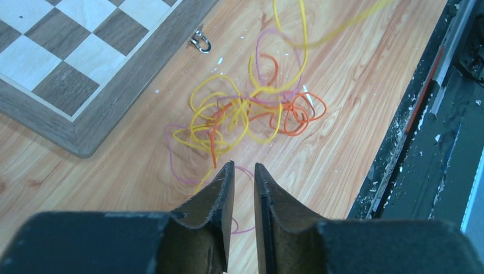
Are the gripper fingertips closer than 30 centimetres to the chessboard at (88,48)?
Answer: yes
